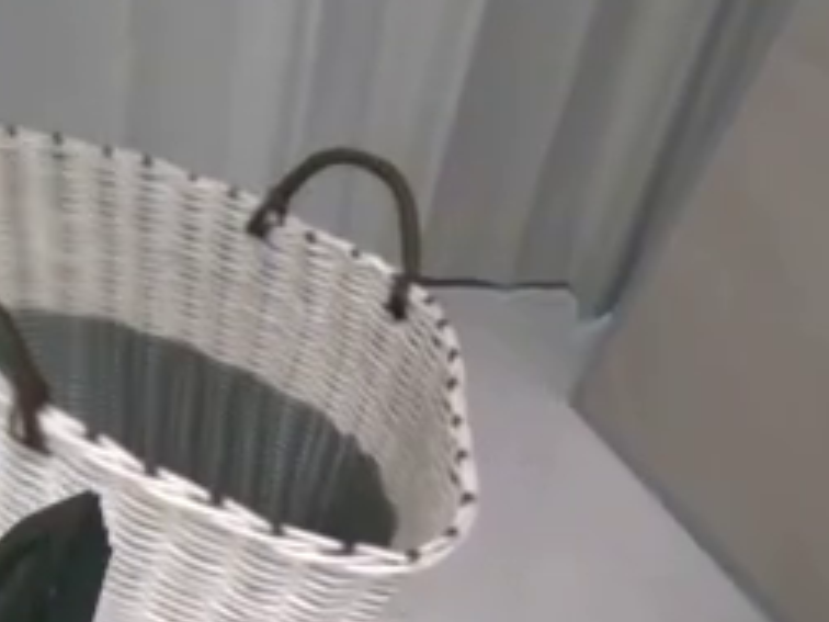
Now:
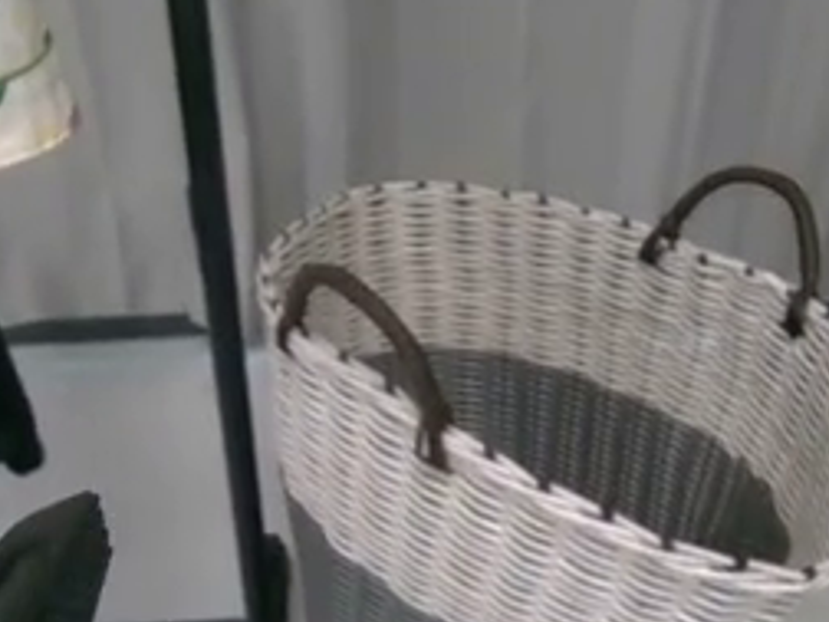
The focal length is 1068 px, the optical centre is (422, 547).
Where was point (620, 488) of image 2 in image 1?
[230, 465]
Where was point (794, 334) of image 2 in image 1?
[397, 316]
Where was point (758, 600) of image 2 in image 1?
[365, 582]
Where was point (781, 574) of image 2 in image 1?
[386, 556]
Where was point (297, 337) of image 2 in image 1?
out of view
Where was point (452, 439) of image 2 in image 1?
[49, 420]
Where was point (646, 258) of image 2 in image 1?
[254, 231]
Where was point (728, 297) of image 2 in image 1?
[335, 277]
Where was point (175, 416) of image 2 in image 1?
out of view
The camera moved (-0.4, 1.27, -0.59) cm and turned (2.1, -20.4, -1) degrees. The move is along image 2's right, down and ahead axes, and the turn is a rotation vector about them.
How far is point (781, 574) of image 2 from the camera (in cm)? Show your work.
Same point in image 1: (386, 556)
Lens distortion: small
Without the rotation = (386, 556) rotated by (-2.1, 20.4, 1) degrees = (778, 600)
Disparity in y = 600 − 574 = 26 px
Pixels from centre = 600 − 547 = 53 px
Depth = (focal length × move down − pixels from centre × move ahead) / disparity = (1068 × 1.27 − 53 × (-0.59)) / 26 = (1356.36 − (-31.27)) / 26 = 1387.63 / 26 = 53.4 cm
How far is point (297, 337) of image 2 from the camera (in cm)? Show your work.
Same point in image 1: out of view, so can't triangulate
Depth ≈ 62.4 cm
